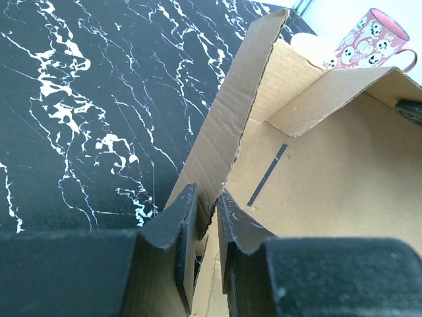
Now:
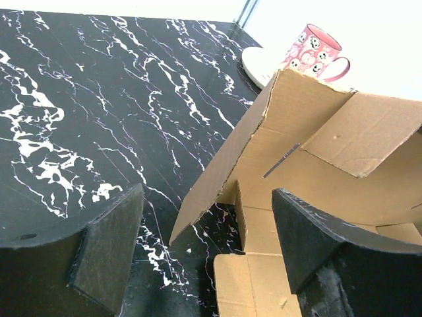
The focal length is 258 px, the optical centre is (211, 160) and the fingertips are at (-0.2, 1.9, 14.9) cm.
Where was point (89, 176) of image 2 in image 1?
[98, 124]
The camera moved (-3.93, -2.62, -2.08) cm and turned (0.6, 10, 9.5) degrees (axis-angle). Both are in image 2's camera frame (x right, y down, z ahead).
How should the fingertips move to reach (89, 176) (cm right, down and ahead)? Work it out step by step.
Match in image 1: (98, 124)
Lens distortion: small
With the camera's turn undone = (98, 124) rotated by (-0.6, -10, -9.5) degrees = (35, 148)
Disparity in x = 35 - 89 = -54 px
Pixels from centre = 35 - 211 = -176 px
Depth = (focal length · move right - pixels from centre · move ahead) / disparity = (258 · (-3.93) - (-176) · (-2.08)) / (-54) = (-1013.94 - 366.08) / (-54) = -1380.02 / (-54) = 25.6 cm
Right of the camera ≈ -12.3 cm
Down from the camera ≈ 1.5 cm
Offset = (right, down, depth) - fingertips = (-12.3, 1.5, 25.6) - (-0.2, 1.9, 14.9) = (-12.1, -0.4, 10.7) cm
Between the fingers? no
